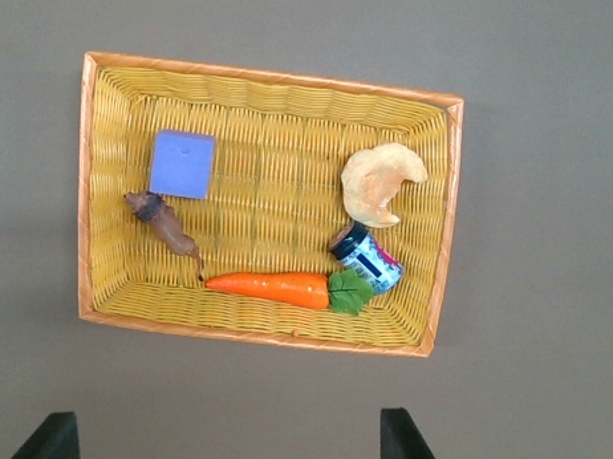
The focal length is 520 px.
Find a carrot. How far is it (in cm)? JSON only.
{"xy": [299, 288], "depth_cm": 58.3}
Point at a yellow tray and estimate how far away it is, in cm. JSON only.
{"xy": [287, 129], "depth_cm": 58.1}
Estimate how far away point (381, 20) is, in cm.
56.8
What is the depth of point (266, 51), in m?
0.571
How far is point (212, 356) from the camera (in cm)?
61.8
